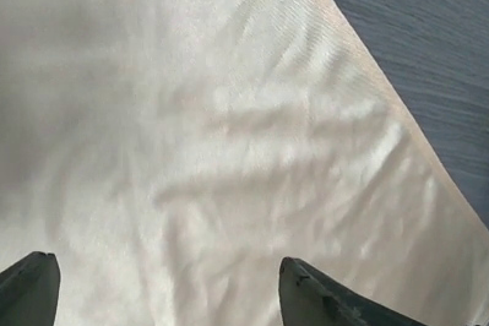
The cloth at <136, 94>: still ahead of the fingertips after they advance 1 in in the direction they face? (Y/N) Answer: Y.
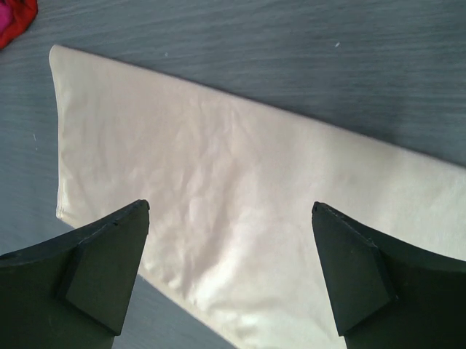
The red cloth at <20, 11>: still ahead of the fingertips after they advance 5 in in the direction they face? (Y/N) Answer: Y.
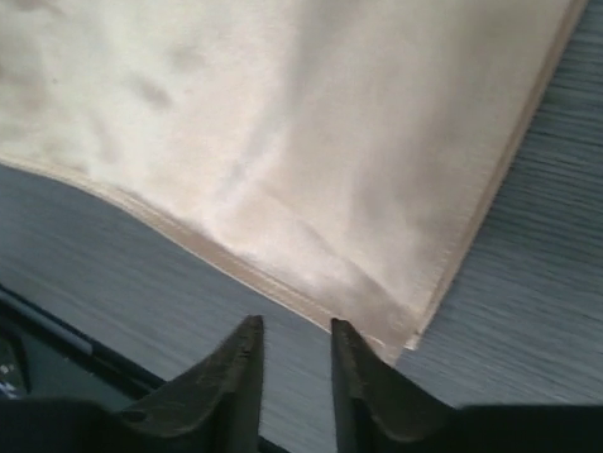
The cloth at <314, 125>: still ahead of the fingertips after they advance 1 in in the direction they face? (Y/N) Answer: Y.
